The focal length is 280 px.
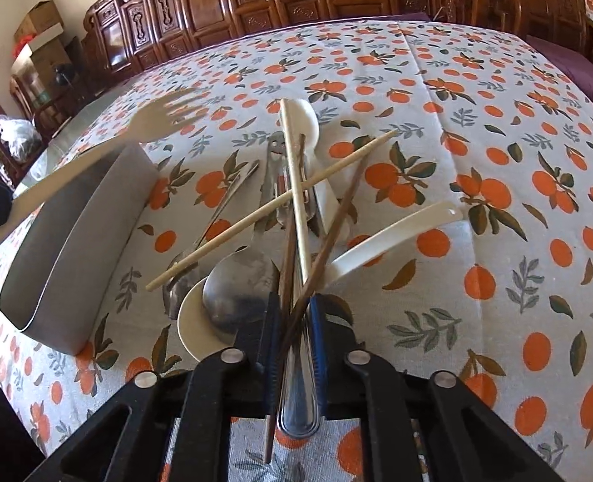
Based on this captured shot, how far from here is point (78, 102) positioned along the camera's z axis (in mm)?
1255

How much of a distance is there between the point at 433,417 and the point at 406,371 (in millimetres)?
64

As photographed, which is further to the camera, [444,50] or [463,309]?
[444,50]

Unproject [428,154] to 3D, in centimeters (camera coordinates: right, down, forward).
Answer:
(10.1, -6.6, 19.1)

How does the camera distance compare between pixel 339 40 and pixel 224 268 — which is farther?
pixel 339 40

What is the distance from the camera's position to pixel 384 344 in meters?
0.13

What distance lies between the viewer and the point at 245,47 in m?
0.49

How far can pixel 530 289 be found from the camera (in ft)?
0.38

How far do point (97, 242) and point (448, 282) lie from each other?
245 millimetres

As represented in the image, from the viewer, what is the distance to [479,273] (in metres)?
0.13

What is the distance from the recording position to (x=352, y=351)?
0.277ft

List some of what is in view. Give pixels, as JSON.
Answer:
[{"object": "shiny steel handle", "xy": [299, 391]}, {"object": "cream plastic fork", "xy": [151, 121]}]

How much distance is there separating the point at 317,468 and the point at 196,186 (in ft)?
0.74

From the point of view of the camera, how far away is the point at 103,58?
1.22 metres

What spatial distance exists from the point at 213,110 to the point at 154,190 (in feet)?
0.45

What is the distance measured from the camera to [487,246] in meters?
0.14

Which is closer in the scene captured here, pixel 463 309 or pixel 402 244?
pixel 463 309

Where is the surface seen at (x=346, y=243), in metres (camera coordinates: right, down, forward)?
(0.030, 0.002, 0.164)
